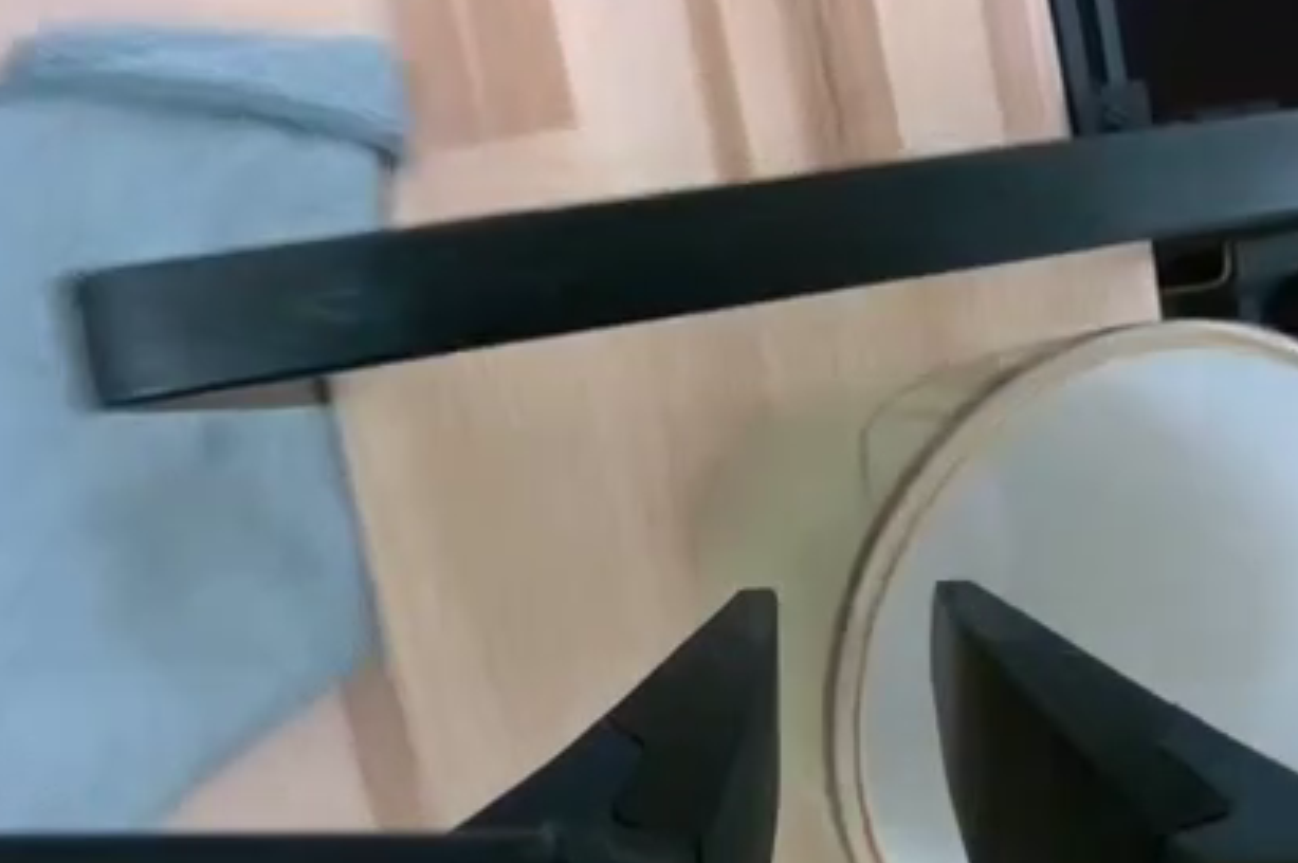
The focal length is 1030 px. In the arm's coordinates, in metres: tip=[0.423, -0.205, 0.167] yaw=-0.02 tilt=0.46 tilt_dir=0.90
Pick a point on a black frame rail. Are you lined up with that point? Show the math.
Black frame rail: at (842, 204)
Where the gripper would land: (641, 541)
Error right in the image ≈ -0.006 m (measured in the arm's xy plane; from this camera angle, the point appears right of the landing spot)
Error up in the image ≈ 0.042 m
Image right, in the arm's axes = (cos(yaw), sin(yaw)) = (cos(-0.02), sin(-0.02)) = (1.000, -0.020)
Image up, in the arm's axes = (-sin(yaw), cos(yaw)) = (0.020, 1.000)
Move = error right * image right + error up * image up = -0.006 * (1.000, -0.020) + 0.042 * (0.020, 1.000) = (-0.005, 0.042) m
Goal = tip + move = (0.423, -0.205) + (-0.005, 0.042) = (0.418, -0.163) m
Distance to move = sqrt((-0.005)^2 + 0.042^2) = 0.042 m
Lined up (within 0.02 m)? 0.042 >= 0.02, so no
